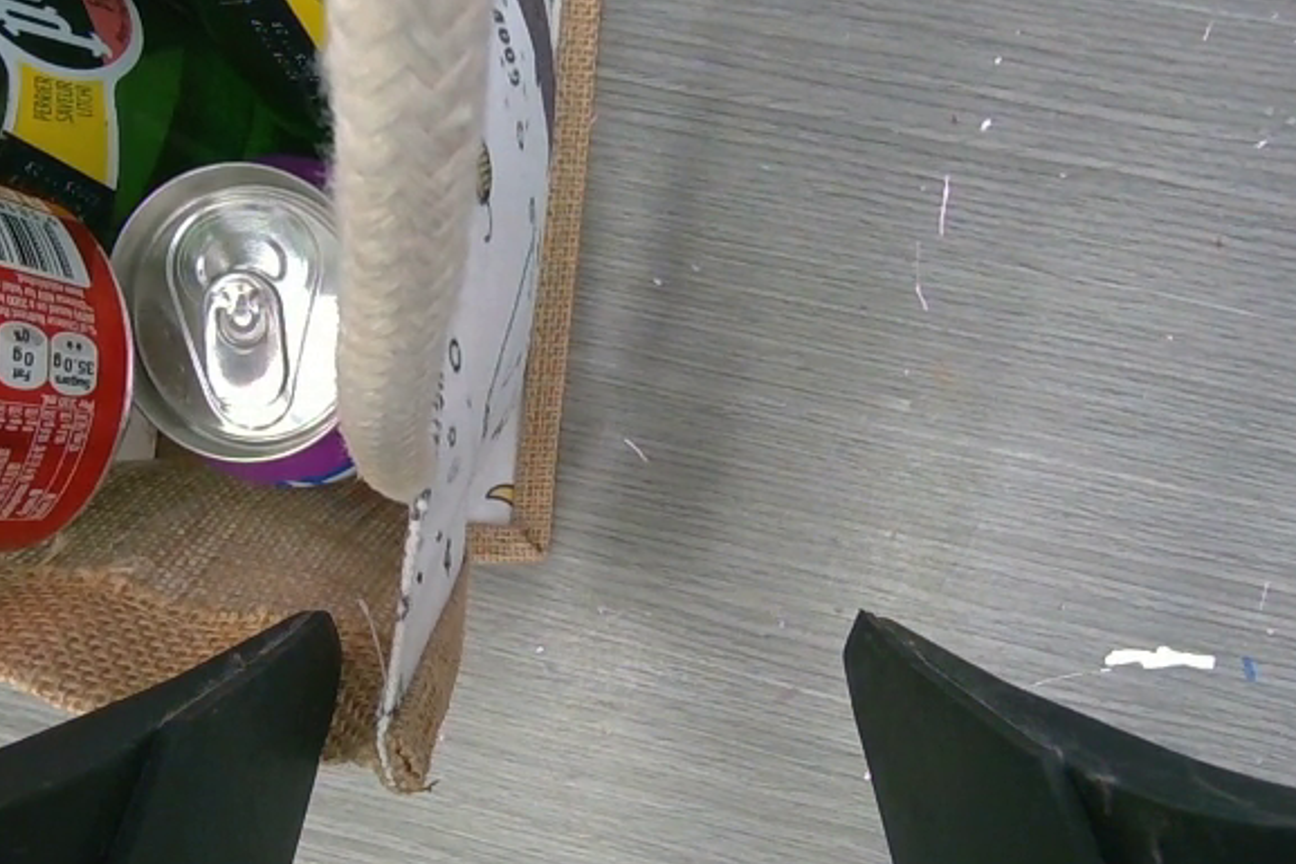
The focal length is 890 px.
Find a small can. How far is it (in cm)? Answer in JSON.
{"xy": [14, 339], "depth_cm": 13.7}
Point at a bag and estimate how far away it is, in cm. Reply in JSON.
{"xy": [183, 559], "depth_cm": 16.9}
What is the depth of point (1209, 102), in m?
0.25
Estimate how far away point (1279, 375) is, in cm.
25.3
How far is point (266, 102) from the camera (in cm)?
18.5
